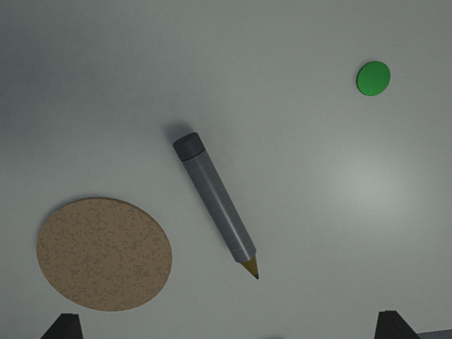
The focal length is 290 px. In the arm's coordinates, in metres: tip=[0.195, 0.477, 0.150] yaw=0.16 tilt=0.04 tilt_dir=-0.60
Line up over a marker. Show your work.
Marker: at (217, 200)
Spot straight below the gripper: (223, 216)
Error right in the picture ≈ -0.004 m
Error up in the picture ≈ 0.012 m
Picture right, in the arm's axes = (cos(yaw), sin(yaw)) = (cos(0.16), sin(0.16)) = (0.987, 0.159)
Picture up, in the arm's axes = (-sin(yaw), cos(yaw)) = (-0.159, 0.987)
Move = error right × picture right + error up × picture up = -0.004 × (0.987, 0.159) + 0.012 × (-0.159, 0.987) = (-0.006, 0.011) m
New position = tip + move = (0.195, 0.477) + (-0.006, 0.011) = (0.189, 0.488) m
Distance to move = √((-0.006)² + 0.011²) = 0.013 m
Lined up already (within 0.02 m)? 0.013 < 0.02, so yes
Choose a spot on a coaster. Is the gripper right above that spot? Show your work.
Coaster: at (104, 253)
Spot straight below the gripper: (223, 216)
Error right in the picture ≈ -0.090 m
Error up in the picture ≈ -0.036 m
Picture right, in the arm's axes = (cos(yaw), sin(yaw)) = (cos(0.16), sin(0.16)) = (0.987, 0.159)
Picture up, in the arm's axes = (-sin(yaw), cos(yaw)) = (-0.159, 0.987)
Move = error right × picture right + error up × picture up = -0.090 × (0.987, 0.159) + (-0.036) × (-0.159, 0.987) = (-0.083, -0.050) m
New position = tip + move = (0.195, 0.477) + (-0.083, -0.050) = (0.112, 0.427) m
Distance to move = √((-0.083)² + (-0.050)²) = 0.097 m
Lined up (within 0.02 m)? 0.097 ≥ 0.02, so no
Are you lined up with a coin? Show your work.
Coin: at (373, 78)
Spot straight below the gripper: (223, 216)
Error right in the picture ≈ 0.096 m
Error up in the picture ≈ 0.087 m
Picture right, in the arm's axes = (cos(yaw), sin(yaw)) = (cos(0.16), sin(0.16)) = (0.987, 0.159)
Picture up, in the arm's axes = (-sin(yaw), cos(yaw)) = (-0.159, 0.987)
Move = error right × picture right + error up × picture up = 0.096 × (0.987, 0.159) + 0.087 × (-0.159, 0.987) = (0.081, 0.101) m
New position = tip + move = (0.195, 0.477) + (0.081, 0.101) = (0.276, 0.578) m
Distance to move = √(0.081² + 0.101²) = 0.129 m
Lined up (within 0.02 m)? 0.129 ≥ 0.02, so no
